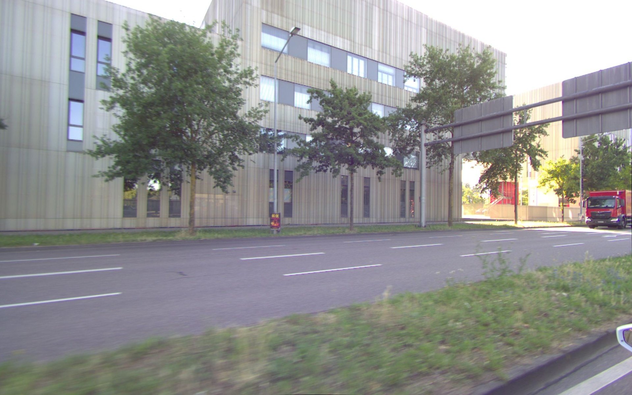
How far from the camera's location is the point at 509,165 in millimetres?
32963

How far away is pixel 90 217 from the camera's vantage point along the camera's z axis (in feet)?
63.3

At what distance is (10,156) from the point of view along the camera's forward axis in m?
17.5

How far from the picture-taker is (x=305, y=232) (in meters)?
17.6

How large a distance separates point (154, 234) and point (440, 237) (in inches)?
552

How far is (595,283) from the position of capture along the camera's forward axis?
484 centimetres

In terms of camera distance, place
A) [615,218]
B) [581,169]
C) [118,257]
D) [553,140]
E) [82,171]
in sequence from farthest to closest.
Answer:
[553,140] → [581,169] → [615,218] → [82,171] → [118,257]

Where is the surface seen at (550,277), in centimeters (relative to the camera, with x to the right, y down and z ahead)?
(381, 124, 533)

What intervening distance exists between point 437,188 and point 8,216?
35360 millimetres

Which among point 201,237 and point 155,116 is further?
point 201,237

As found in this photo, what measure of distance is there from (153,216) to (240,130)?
863 centimetres

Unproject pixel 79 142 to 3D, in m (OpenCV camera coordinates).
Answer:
(-14.11, -3.26, 19.16)

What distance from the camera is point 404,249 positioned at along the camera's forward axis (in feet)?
36.7

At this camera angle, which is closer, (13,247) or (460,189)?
(13,247)

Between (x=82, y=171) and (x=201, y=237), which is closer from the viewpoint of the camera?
(x=201, y=237)

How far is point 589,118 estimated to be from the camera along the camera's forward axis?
16.3m

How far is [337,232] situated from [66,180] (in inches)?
627

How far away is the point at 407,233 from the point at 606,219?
23434mm

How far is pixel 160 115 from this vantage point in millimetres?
12767

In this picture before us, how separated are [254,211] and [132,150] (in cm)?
1124

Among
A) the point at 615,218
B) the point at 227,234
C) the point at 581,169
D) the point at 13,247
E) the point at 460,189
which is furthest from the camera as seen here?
the point at 581,169

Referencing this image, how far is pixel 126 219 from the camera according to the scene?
20324mm

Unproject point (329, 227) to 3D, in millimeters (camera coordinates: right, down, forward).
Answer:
(751, 1771, 21730)
